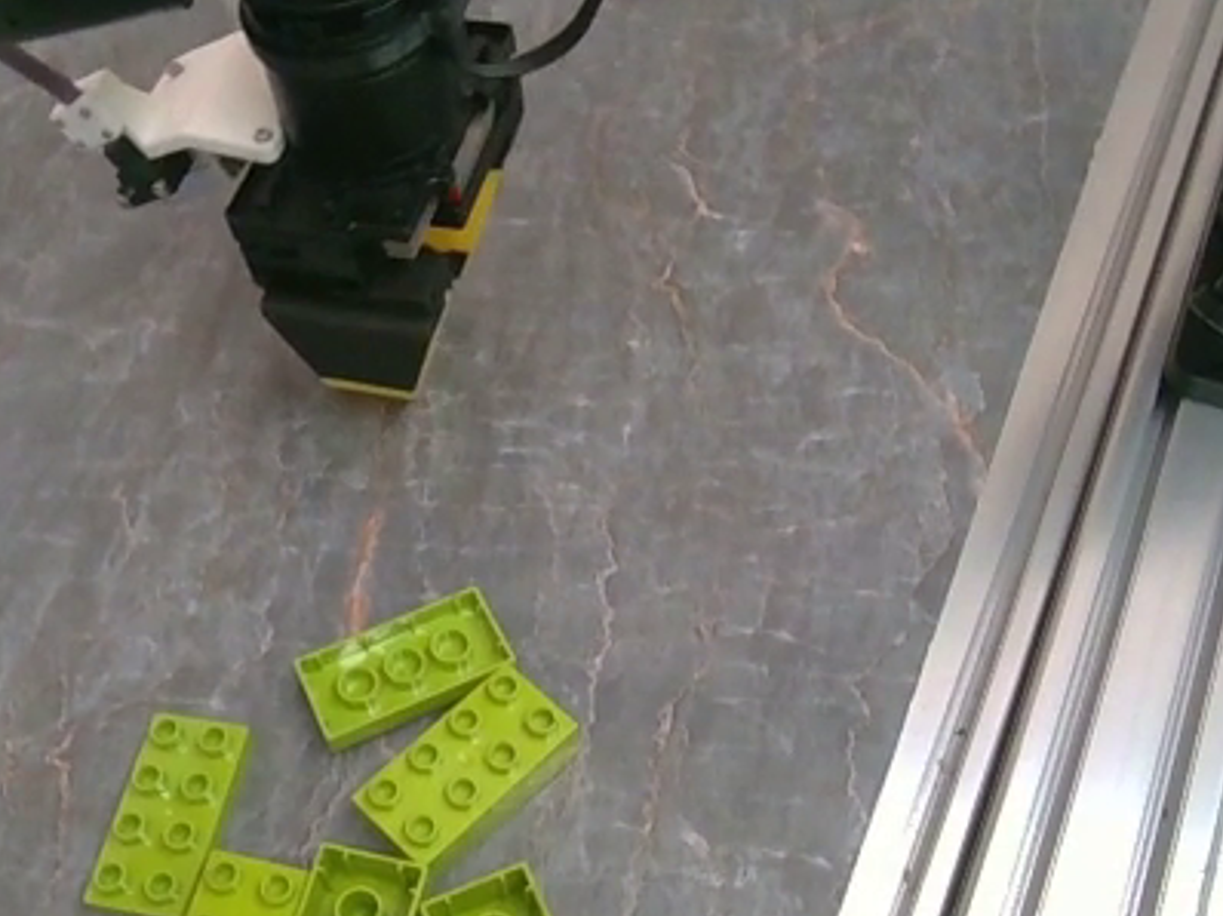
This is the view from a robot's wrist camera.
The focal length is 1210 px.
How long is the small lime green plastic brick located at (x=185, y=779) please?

Along its longest axis, the small lime green plastic brick located at (x=185, y=779) measures 6.1 centimetres.

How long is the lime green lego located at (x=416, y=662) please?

Along its longest axis, the lime green lego located at (x=416, y=662) measures 6.6 centimetres.

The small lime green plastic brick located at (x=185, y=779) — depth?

The camera is separated from the small lime green plastic brick located at (x=185, y=779) by 36.3 centimetres.

